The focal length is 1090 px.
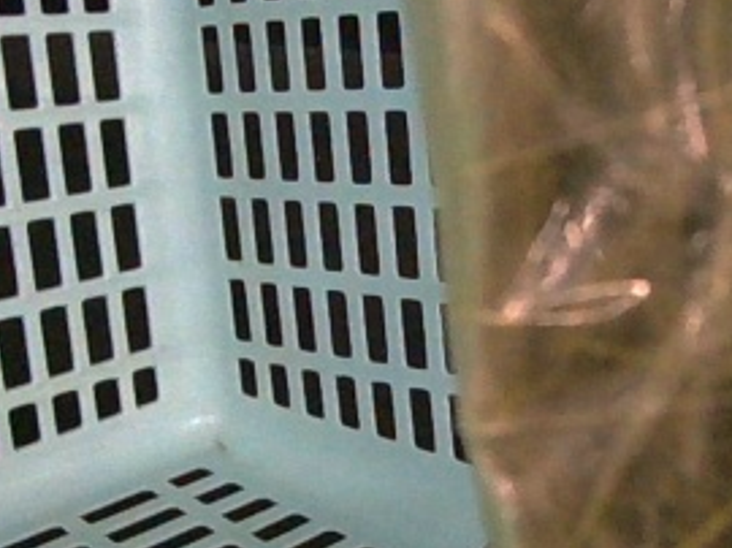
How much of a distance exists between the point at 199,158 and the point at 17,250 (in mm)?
61

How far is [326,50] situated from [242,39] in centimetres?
4.4

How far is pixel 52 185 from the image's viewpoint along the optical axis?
13.26 inches

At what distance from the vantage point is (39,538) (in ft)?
1.111

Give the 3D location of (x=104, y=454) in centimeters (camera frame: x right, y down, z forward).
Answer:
(-8.1, 5.7, 35.9)

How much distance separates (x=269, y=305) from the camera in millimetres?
363

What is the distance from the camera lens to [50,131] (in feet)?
1.093

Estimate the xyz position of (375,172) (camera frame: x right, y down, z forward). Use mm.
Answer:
(3, -29, 311)

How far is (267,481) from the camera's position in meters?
0.356

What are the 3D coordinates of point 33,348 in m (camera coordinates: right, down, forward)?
(-0.098, 0.022, 0.342)

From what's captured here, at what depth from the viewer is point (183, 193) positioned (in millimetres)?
357

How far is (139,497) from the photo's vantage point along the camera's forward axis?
0.357 metres

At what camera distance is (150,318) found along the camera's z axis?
363 mm

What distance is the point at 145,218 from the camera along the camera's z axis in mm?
355
